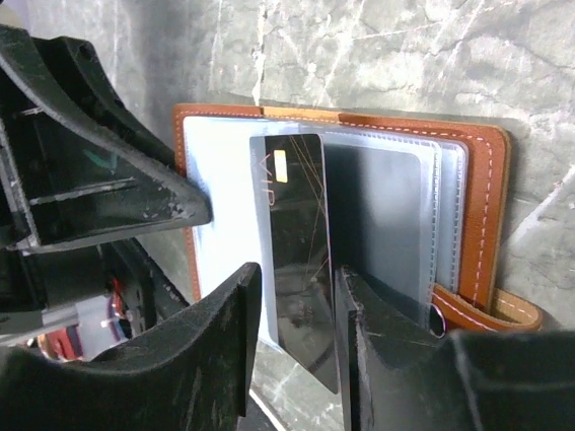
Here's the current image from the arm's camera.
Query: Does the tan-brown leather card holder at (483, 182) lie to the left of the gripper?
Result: no
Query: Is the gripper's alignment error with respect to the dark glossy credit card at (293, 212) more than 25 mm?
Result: no
